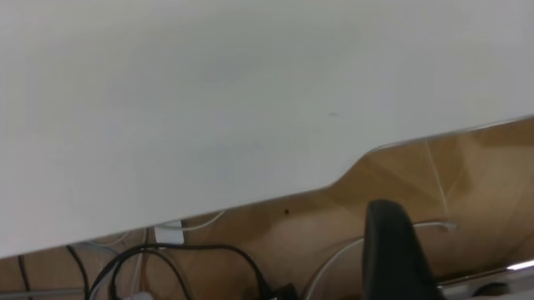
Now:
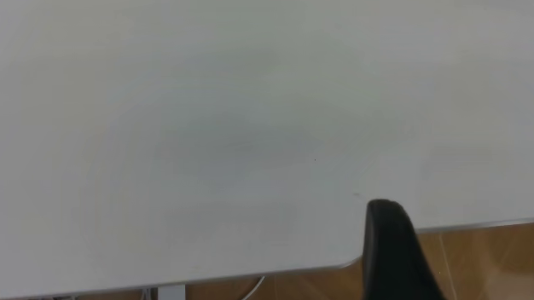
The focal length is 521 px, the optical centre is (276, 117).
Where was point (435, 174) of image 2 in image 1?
[409, 84]
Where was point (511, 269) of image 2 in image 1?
[490, 144]
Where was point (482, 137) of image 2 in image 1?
[457, 39]
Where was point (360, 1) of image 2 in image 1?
out of view
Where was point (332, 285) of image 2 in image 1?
hidden
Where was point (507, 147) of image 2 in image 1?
[484, 46]
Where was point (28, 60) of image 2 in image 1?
out of view
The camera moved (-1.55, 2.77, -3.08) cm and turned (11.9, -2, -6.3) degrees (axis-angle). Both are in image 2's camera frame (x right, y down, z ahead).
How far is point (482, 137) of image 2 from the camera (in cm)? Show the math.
Match in image 1: (457, 39)
Lens distortion: small
Without the rotation = (457, 39) rotated by (-11.9, 2, 6.3) degrees = (478, 169)
Parallax in y = 169 - 137 = 32 px
Pixels from centre = 169 - 117 = 52 px
Depth = (focal length * move down - pixels from centre * move ahead) / parallax = (521 * 2.77 - 52 * (-3.08)) / 32 = (1443.17 - (-160.16)) / 32 = 1603.33 / 32 = 50.1 cm
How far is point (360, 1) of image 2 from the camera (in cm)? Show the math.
Match in image 1: out of view, so can't triangulate
Estimated depth ~ 55.8 cm
